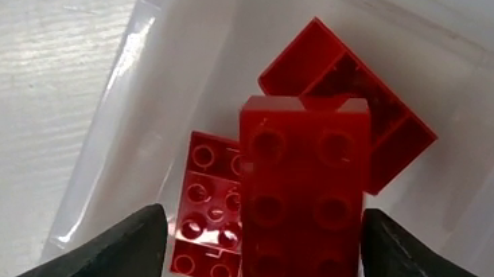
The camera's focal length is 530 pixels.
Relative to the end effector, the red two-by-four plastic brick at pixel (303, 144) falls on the right.
